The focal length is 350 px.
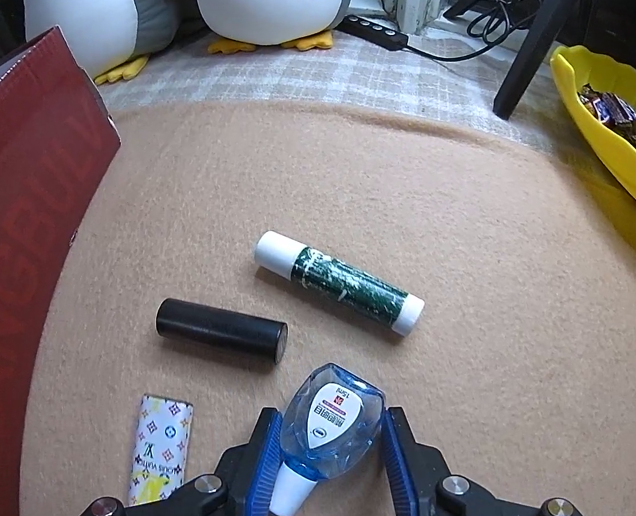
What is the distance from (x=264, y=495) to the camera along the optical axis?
7.6 centimetres

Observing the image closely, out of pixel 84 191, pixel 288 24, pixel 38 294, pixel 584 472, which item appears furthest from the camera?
pixel 288 24

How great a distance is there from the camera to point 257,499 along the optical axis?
0.070 meters

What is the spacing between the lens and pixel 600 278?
5.79 inches

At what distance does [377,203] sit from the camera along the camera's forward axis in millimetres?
169

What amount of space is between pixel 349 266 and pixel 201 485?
0.094 meters

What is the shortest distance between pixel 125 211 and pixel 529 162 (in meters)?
0.239

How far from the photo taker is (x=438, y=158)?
0.185 metres

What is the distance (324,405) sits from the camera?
0.106m

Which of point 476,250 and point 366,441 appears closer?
point 366,441

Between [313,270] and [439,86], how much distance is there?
183 millimetres

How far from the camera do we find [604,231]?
162mm

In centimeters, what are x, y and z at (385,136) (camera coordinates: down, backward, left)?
(-7.2, -19.4, -3.8)

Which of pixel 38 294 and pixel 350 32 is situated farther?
pixel 350 32

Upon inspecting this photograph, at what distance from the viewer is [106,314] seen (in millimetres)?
146

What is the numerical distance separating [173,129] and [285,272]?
0.465 ft

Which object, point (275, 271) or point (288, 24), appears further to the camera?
point (288, 24)

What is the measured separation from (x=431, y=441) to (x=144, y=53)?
0.373 metres

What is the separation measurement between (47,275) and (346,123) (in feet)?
0.616

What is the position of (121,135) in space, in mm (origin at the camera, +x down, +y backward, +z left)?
(-93, -213, 137)

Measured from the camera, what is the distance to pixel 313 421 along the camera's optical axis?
104 mm

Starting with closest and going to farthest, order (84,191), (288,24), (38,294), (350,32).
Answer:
(38,294)
(84,191)
(288,24)
(350,32)

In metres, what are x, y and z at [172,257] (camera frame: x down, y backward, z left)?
(-0.002, -0.159, 0.069)
